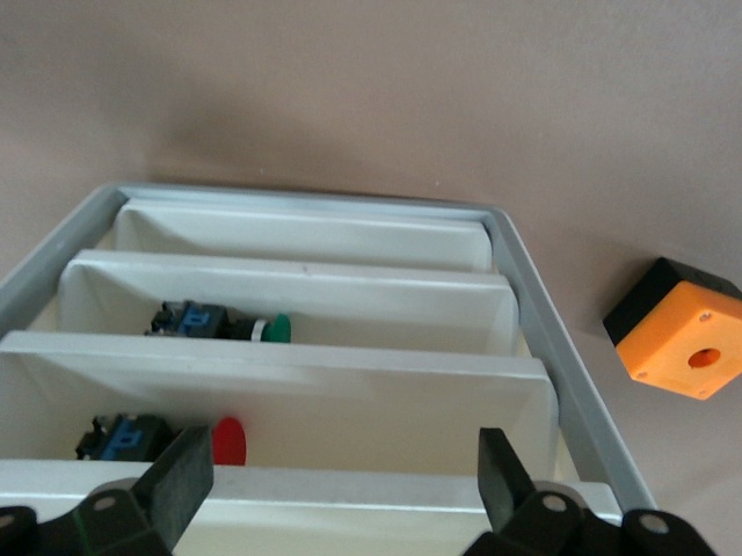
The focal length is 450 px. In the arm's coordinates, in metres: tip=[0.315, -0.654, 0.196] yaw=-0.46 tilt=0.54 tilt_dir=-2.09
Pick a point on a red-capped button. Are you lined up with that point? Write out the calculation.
Red-capped button: at (230, 440)
Spot straight below the gripper: (346, 452)
Gap right in the image ≈ -0.065 m
Gap up in the image ≈ -0.051 m (measured in the arm's xy plane; from this camera angle, the point appears above the landing spot)
Image right, in the arm's axes = (cos(yaw), sin(yaw)) = (cos(-0.46), sin(-0.46)) = (0.896, -0.444)
Image up, in the arm's axes = (-sin(yaw), cos(yaw)) = (0.444, 0.896)
Move = gap right × image right + gap up × image up = -0.065 × (0.896, -0.444) + (-0.051) × (0.444, 0.896) = (-0.081, -0.017) m
Goal = tip + move = (0.315, -0.654) + (-0.081, -0.017) = (0.234, -0.671) m
Length of the move = √((-0.081)² + (-0.017)²) = 0.083 m
Lined up (within 0.02 m)? 0.083 ≥ 0.02, so no
